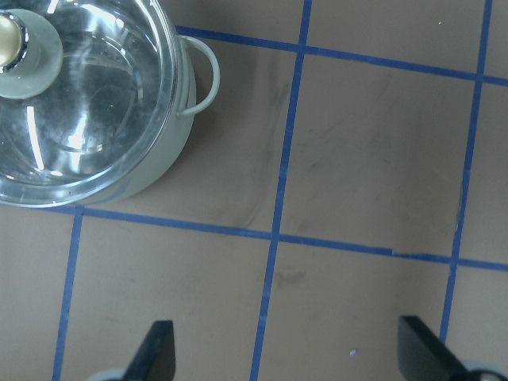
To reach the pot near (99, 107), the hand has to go left.
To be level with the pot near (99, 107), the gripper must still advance 25 centimetres.
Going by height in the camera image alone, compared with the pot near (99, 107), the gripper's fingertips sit lower.
